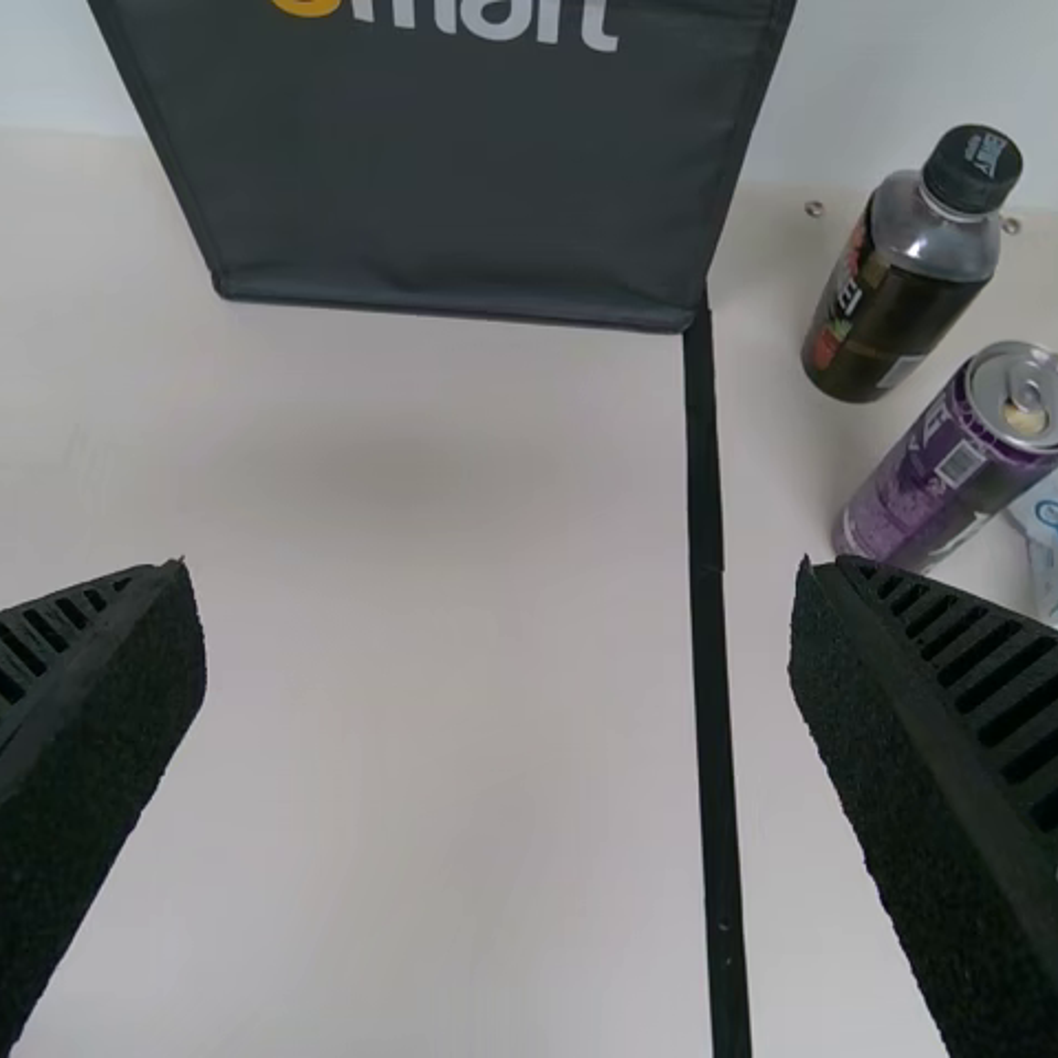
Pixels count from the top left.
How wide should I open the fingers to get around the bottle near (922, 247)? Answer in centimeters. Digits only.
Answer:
7.0
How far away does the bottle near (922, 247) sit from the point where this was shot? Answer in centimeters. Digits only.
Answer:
42.1
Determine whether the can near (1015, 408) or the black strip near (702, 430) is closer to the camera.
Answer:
can
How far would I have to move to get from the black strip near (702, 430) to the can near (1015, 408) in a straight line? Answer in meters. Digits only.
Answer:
0.191
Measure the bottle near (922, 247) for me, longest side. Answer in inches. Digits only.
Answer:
6.5
